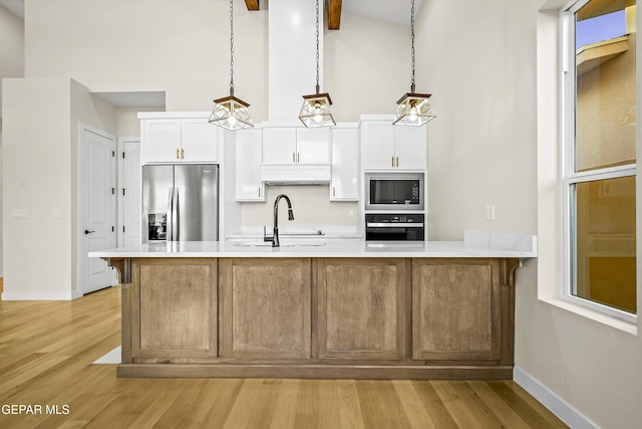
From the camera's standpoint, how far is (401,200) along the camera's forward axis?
180 inches

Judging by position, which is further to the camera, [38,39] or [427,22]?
[38,39]

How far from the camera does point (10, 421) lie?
6.61ft

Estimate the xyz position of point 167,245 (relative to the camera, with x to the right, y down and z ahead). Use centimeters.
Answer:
(-127, 26, 304)

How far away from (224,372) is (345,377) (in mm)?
839

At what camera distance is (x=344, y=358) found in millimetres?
2523

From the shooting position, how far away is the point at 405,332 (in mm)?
2514

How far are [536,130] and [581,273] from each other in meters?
0.87

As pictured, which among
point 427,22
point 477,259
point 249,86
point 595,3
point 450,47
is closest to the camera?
point 595,3

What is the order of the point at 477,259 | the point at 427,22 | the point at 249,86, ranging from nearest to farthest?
the point at 477,259 → the point at 427,22 → the point at 249,86

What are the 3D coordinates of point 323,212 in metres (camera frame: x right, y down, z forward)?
(0.04, -0.03, 5.32)

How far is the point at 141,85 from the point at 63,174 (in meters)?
1.66

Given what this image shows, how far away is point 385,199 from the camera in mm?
4586

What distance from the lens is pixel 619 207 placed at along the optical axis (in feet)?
5.84

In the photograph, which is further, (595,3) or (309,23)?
(309,23)

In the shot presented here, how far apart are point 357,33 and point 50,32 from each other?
4559 mm

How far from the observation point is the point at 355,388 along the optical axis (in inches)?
94.0

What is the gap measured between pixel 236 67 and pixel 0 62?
14.0 ft

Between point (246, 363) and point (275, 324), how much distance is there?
34cm

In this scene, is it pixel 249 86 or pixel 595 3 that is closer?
pixel 595 3

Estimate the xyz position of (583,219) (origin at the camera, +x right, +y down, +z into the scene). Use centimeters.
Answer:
(146, 3, 205)

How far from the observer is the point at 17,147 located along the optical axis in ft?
16.2

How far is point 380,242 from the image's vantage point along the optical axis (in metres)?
3.40
